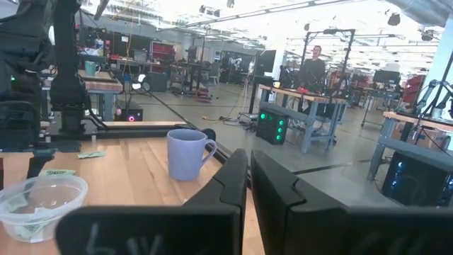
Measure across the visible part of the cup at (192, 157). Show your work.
Actual size ≈ 11.9 cm
Edge pixels: (192, 129), (192, 180)
Size in pixels = 180 - 129 = 51 px
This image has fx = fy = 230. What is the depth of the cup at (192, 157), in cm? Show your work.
Depth = focal length × actual size / size in pixels = 230 × 11.9 / 51 = 53.7 cm
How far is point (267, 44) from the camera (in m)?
5.294
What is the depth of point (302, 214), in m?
0.055
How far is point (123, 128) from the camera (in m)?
0.759
